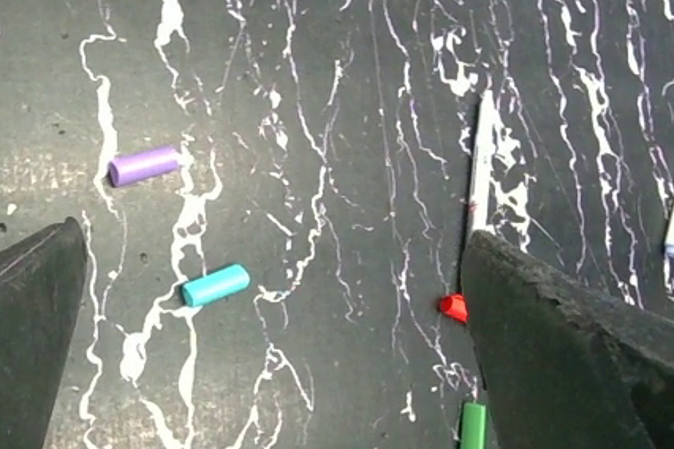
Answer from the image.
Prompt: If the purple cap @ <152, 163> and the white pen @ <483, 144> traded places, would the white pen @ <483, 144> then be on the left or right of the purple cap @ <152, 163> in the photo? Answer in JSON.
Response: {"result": "left"}

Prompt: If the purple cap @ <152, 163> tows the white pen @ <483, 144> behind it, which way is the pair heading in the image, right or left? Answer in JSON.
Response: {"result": "left"}

